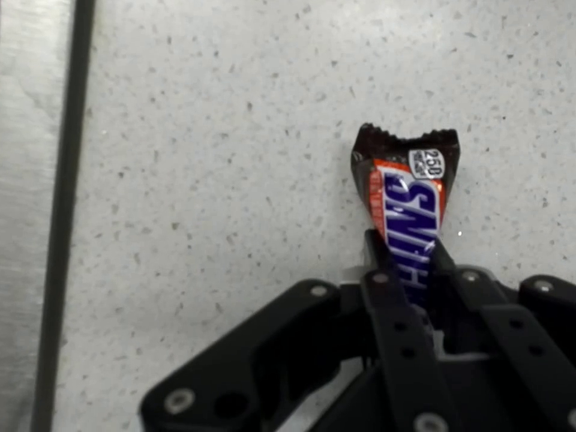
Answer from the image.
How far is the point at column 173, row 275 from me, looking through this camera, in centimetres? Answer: 17.6 centimetres
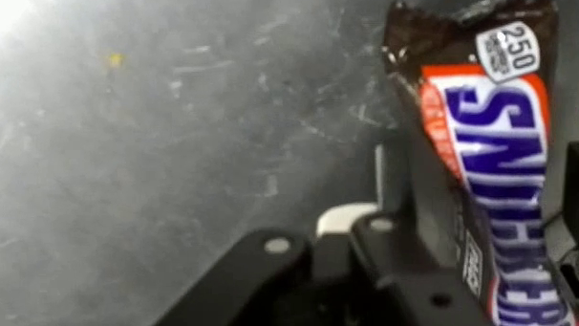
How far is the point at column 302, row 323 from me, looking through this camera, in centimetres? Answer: 11.9 centimetres
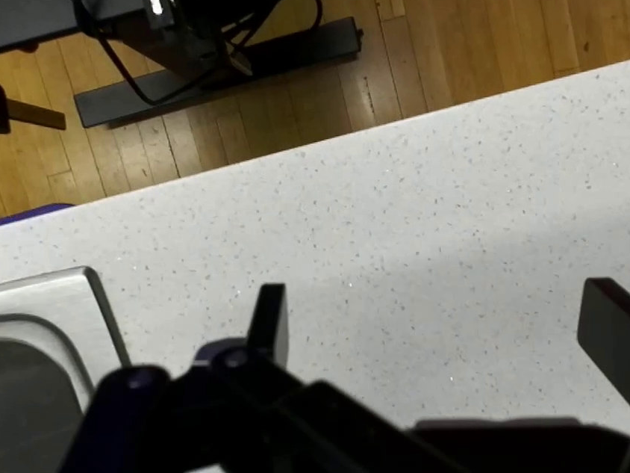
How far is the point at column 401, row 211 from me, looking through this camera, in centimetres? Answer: 38.8 centimetres
